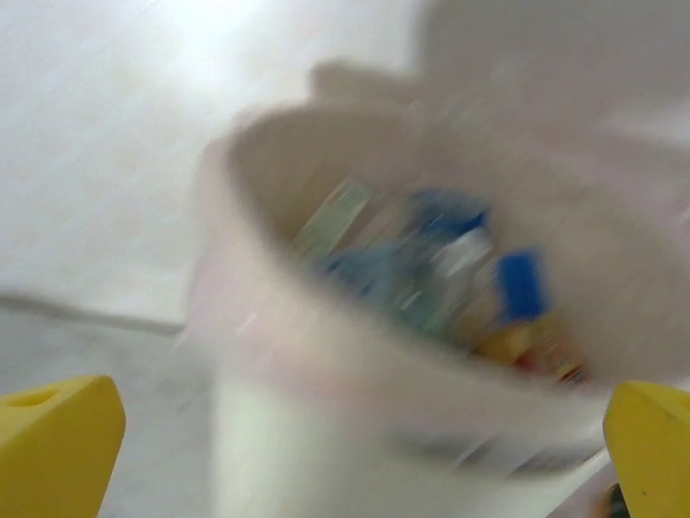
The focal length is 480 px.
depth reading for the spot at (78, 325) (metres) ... 0.504
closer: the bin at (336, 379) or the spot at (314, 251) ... bin at (336, 379)
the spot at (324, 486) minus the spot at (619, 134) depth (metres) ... -0.184
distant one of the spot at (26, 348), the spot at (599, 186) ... spot at (26, 348)
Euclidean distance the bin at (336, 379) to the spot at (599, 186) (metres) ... 0.268
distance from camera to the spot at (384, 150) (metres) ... 0.360
